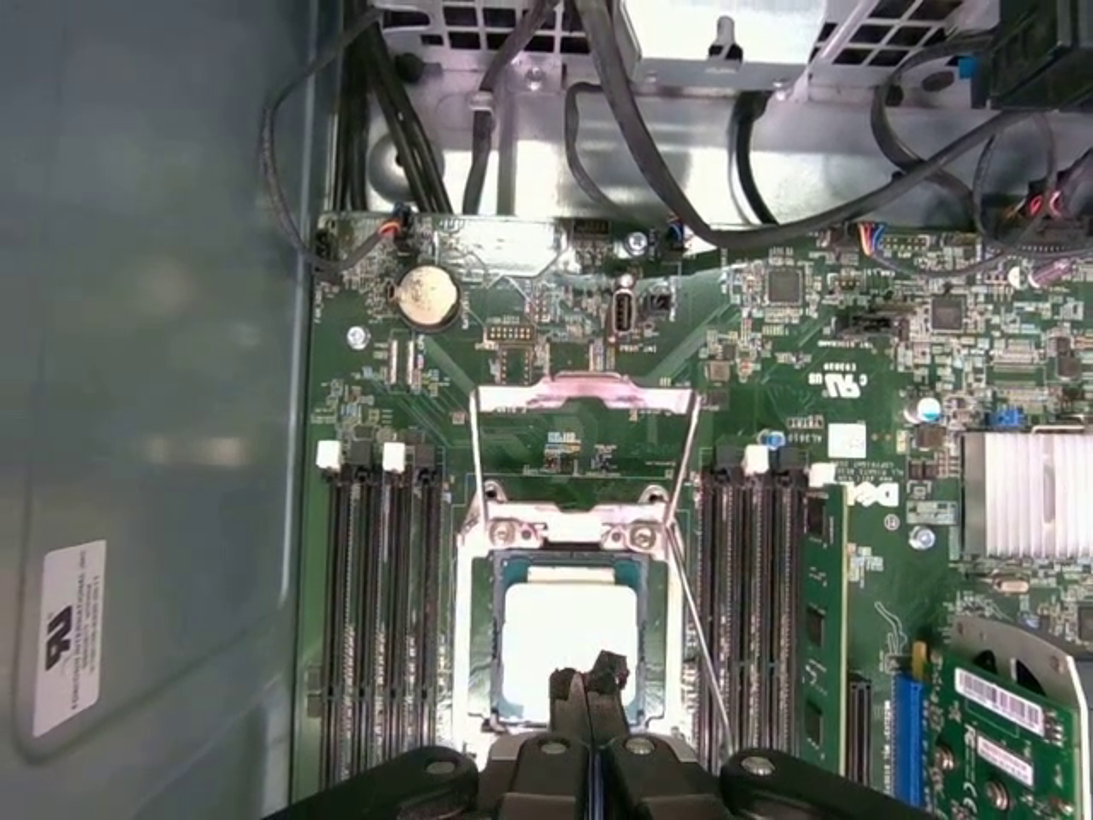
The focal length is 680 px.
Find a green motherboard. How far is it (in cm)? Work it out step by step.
Position in the image: (608, 409)
Edge pixels: (302, 504), (965, 524)
Size in pixels = sqrt((965 - 302)**2 + (524 - 504)**2) = 663 px
Physical size ~ 22.9 cm
Depth = focal length * physical size / size in pixels = 680 * 22.9 / 663 = 23.5 cm
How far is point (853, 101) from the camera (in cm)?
25.6
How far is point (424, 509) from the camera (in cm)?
22.6
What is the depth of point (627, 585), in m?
0.224
